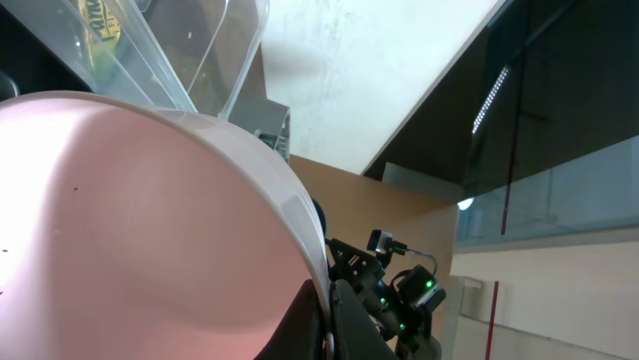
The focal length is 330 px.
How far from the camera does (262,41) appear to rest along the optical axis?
0.666 metres

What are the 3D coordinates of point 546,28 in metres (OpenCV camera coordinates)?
(1.055, -0.702, 1.495)

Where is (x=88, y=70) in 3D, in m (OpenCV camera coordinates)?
(-0.164, -0.078, 0.231)

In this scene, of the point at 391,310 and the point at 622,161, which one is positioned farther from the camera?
the point at 622,161

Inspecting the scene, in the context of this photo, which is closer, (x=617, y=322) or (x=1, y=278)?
(x=1, y=278)

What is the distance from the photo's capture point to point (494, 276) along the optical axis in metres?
2.391

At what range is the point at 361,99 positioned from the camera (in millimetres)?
773

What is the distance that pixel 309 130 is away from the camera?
1.017m

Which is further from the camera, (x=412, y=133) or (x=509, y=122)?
(x=509, y=122)

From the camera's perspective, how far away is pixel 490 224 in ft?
7.623

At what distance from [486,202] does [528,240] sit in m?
0.376

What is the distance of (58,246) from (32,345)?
36mm

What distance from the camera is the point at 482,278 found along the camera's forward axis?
8.268 feet

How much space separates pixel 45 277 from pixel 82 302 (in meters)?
0.016

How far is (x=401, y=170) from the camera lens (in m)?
1.301

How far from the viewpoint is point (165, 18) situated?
0.867 feet

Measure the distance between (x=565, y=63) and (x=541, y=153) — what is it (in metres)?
0.445

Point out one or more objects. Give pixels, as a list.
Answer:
- bowl (148,220)
